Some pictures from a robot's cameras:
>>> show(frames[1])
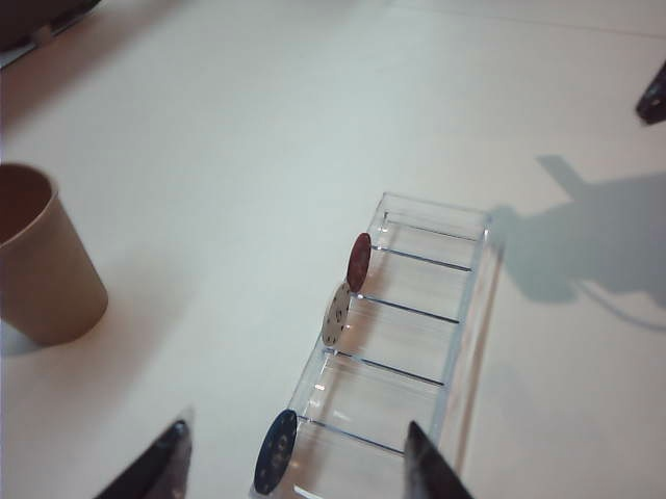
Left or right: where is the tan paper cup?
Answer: left
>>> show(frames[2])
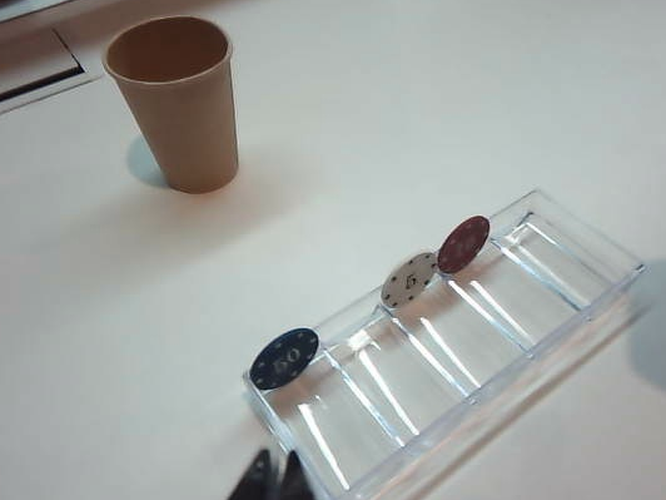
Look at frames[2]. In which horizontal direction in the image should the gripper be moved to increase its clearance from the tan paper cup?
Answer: right
